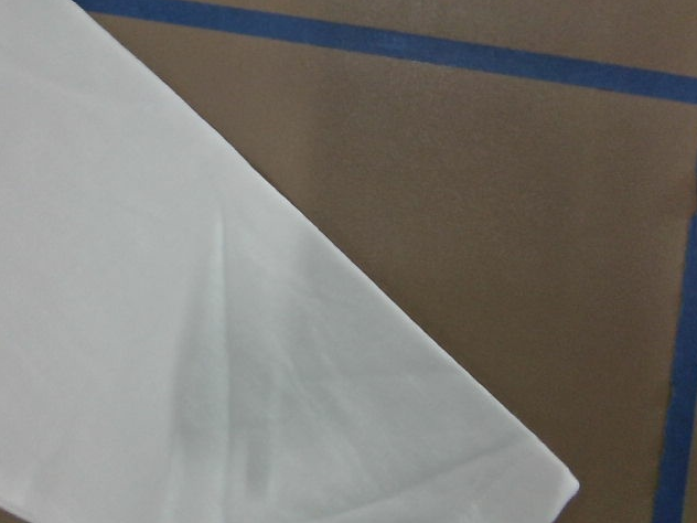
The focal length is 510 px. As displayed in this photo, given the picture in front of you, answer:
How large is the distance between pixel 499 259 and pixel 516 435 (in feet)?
0.202

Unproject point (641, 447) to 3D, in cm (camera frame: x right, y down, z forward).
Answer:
(10.2, 6.5, 17.6)

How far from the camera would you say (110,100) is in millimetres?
191

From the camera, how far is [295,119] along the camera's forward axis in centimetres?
18.9

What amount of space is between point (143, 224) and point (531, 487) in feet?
0.545

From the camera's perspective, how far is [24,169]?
19.0cm

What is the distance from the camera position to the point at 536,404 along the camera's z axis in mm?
179

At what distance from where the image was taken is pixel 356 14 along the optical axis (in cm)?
19.2

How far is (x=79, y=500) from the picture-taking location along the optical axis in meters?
0.179

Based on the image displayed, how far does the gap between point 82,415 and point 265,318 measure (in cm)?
7.4

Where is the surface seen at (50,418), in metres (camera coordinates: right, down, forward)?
(-0.107, 0.056, 0.182)

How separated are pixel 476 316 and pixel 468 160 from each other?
57mm

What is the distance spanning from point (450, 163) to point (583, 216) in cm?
5.2

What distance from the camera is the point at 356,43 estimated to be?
0.626ft

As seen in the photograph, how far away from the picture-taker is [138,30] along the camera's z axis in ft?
0.636

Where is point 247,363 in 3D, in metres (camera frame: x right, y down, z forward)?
(-0.036, 0.036, 0.182)

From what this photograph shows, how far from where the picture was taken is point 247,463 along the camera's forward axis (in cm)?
17.9

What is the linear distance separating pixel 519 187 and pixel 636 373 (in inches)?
3.04
